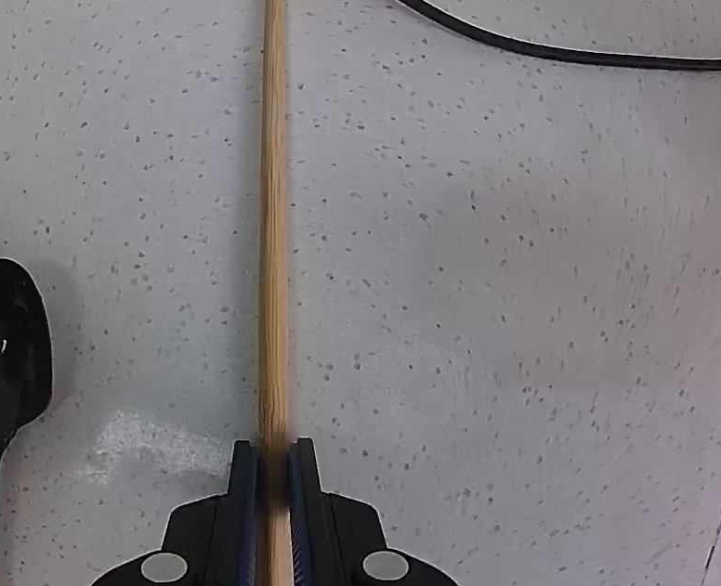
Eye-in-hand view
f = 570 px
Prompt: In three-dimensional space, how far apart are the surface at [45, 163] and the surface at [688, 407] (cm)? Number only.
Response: 18.8

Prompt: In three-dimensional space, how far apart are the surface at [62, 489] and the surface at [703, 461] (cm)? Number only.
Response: 17.3

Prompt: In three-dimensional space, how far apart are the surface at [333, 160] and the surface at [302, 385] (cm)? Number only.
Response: 5.6

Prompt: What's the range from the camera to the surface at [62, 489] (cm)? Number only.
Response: 12.3

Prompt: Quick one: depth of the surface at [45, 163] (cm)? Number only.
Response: 13.6

